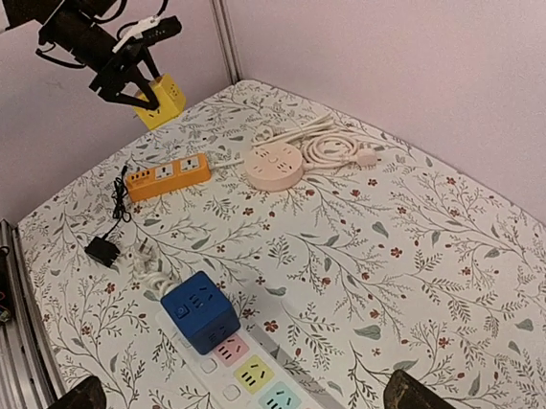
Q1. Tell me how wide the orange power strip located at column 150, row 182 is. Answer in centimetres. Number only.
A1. 5.1

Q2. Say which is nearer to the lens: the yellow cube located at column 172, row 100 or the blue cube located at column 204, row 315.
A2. blue cube

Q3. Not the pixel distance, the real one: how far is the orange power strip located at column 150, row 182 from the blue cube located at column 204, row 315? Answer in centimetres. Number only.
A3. 32.9

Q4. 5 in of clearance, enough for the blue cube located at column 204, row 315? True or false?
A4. True.

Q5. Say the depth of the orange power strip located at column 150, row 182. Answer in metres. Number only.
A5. 0.571

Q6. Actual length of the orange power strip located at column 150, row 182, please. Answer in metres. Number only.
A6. 0.151

